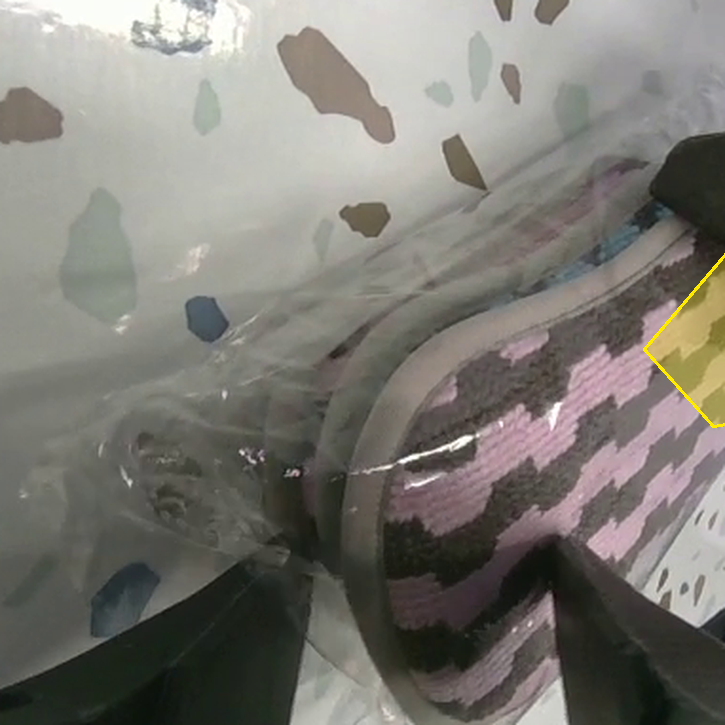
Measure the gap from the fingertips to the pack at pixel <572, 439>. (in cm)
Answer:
Distance is 3.6 centimetres.
